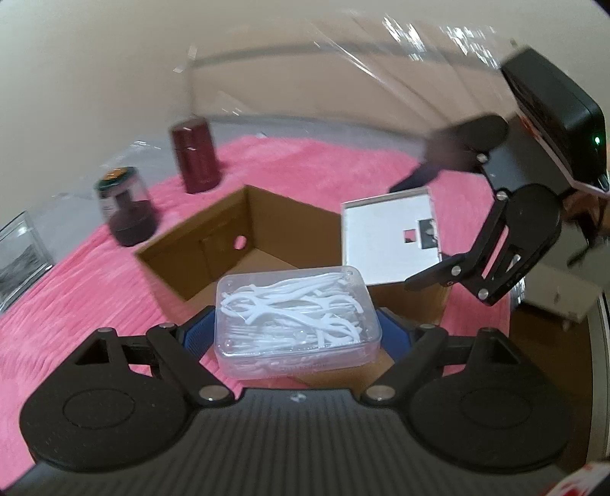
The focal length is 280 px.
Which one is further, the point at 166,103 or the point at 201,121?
the point at 166,103

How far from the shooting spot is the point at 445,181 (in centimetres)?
68.3

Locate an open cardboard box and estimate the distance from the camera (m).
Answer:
[198,263], 0.410 m

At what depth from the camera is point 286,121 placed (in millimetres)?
1178

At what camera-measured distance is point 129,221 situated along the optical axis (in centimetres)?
54.5

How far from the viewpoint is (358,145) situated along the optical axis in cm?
90.1

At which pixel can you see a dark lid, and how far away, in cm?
(119, 179), 50.6 cm

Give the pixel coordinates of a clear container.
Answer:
(21, 256)

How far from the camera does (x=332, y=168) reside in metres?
0.757

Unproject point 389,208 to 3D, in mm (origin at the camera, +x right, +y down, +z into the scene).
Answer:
(84, -30, 253)

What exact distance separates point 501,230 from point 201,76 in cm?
162.2

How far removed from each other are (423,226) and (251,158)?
0.714m

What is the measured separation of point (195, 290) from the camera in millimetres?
422

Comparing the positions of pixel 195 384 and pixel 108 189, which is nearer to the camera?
pixel 195 384

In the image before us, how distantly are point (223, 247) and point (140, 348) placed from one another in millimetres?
367

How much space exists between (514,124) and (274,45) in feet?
3.941

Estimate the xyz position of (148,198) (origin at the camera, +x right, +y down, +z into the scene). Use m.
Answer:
(-0.344, -0.098, 0.588)

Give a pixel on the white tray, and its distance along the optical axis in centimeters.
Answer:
(389,240), 23.9 centimeters

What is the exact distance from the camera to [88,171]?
1.035 metres

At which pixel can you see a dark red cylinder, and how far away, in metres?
[196, 158], 0.685 metres

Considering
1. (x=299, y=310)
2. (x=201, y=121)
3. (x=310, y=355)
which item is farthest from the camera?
(x=201, y=121)

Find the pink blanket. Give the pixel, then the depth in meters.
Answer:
[76, 305], 0.419 meters

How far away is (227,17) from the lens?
42.40 inches
